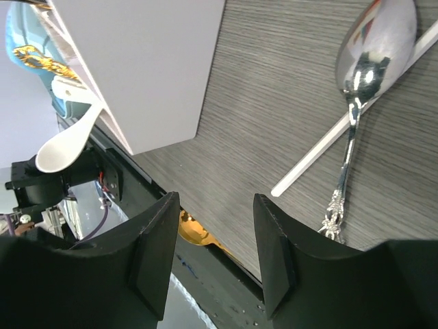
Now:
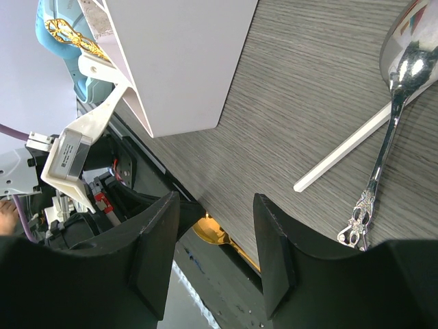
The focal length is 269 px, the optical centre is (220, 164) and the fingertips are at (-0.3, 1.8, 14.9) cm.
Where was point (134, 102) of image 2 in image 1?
[110, 121]
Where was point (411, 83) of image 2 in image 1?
[364, 93]
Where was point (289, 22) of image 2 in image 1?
[253, 36]
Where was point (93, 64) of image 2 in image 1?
[67, 88]
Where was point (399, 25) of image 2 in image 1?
[352, 35]
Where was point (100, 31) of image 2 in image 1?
[70, 53]
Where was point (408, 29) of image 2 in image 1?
[360, 39]
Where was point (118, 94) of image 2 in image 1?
[95, 113]
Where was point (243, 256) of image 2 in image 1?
[232, 259]
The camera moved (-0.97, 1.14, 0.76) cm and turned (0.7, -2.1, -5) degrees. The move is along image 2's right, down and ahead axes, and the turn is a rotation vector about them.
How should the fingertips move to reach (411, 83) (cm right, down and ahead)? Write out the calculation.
In image 1: (364, 93)
Lens distortion: small
Without the rotation = (364, 93) rotated by (-0.7, 2.1, 5) degrees = (382, 109)
Parallax in x = 382 - 411 = -29 px
Pixels from centre = 382 - 220 = 162 px
Depth = (focal length × move right - pixels from centre × move ahead) / parallax = (269 × (-0.97) - 162 × 0.76) / (-29) = (-260.93 - 123.12) / (-29) = -384.05 / (-29) = 13.2 cm
Right of the camera = (x - centre x) × depth / focal length = (411 - 220) × 13.2 / 269 = 9.4 cm
Down from the camera = (y - centre y) × depth / focal length = (83 - 164) × 13.2 / 269 = -4.0 cm
Offset = (right, down, depth) - fingertips = (9.4, -4.0, 13.2) - (-0.3, 1.8, 14.9) = (9.7, -5.8, -1.7) cm
Between the fingers? no
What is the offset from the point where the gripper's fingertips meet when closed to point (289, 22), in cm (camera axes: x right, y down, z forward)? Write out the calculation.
In image 1: (253, 36)
Lens distortion: small
Without the rotation = (253, 36) rotated by (-0.7, 2.1, 5) degrees = (274, 43)
Parallax in y = 43 - 22 = 21 px
Pixels from centre = 43 - 164 = -121 px
Depth = (focal length × move down - pixels from centre × move ahead) / parallax = (269 × 1.14 - (-121) × 0.76) / 21 = (306.66 - (-91.96)) / 21 = 398.62 / 21 = 19.0 cm
Right of the camera = (x - centre x) × depth / focal length = (289 - 220) × 19.0 / 269 = 4.9 cm
Down from the camera = (y - centre y) × depth / focal length = (22 - 164) × 19.0 / 269 = -10.0 cm
Offset = (right, down, depth) - fingertips = (4.9, -10.0, 19.0) - (-0.3, 1.8, 14.9) = (5.2, -11.8, 4.1) cm
Between the fingers? no
